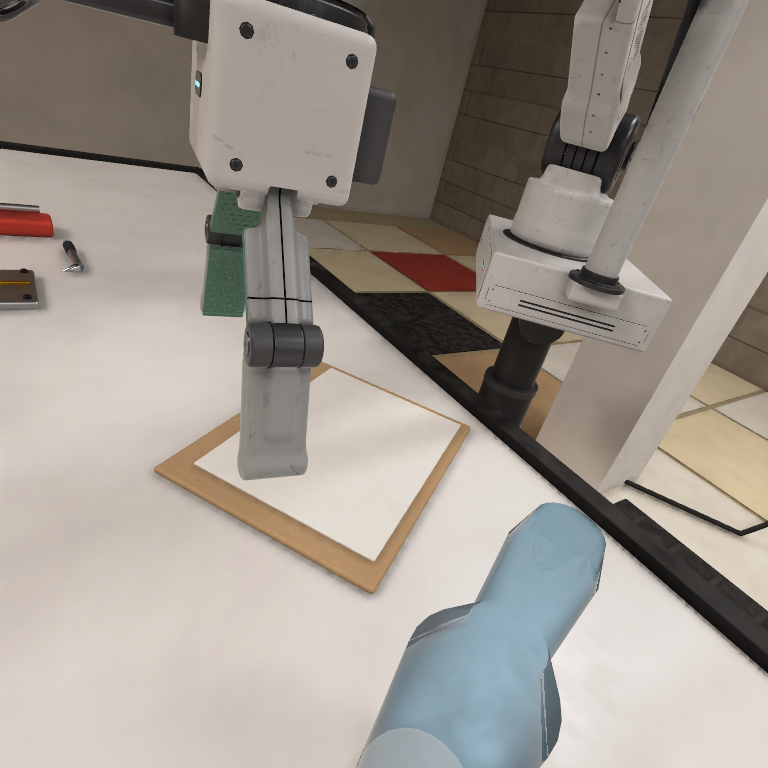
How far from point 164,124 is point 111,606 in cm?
521.0

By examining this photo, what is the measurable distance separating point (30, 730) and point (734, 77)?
7.151 ft

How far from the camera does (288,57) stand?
15.6cm

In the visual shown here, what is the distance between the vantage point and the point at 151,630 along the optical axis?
40.8 centimetres

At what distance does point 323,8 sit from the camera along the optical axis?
15.9 centimetres

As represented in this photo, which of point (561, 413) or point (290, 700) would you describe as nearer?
point (290, 700)

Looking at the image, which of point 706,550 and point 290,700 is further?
point 706,550

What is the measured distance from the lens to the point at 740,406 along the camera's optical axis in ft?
11.245

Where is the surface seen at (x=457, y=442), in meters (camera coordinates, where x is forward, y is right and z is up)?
(0.730, 0.108, -0.086)

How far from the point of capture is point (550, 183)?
0.879 metres

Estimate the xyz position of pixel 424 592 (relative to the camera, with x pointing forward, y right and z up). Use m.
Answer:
(0.501, 0.041, -0.210)

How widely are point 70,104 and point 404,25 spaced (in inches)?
132.64

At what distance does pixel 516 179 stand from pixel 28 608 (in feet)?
19.531

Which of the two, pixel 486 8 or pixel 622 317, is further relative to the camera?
pixel 486 8

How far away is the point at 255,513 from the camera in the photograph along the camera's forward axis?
0.528 metres

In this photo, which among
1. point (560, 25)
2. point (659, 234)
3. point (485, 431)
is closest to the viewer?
point (485, 431)

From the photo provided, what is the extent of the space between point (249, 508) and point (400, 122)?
6.173 meters

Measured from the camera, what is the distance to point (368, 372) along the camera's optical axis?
2.850 ft

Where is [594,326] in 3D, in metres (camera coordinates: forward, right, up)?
(0.846, 0.358, 0.098)

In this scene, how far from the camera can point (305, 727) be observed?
37.3 cm

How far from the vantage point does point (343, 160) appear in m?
0.180

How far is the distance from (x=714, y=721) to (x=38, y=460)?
2.338 ft

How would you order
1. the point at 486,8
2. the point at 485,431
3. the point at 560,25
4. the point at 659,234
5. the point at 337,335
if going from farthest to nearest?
1. the point at 486,8
2. the point at 560,25
3. the point at 659,234
4. the point at 337,335
5. the point at 485,431
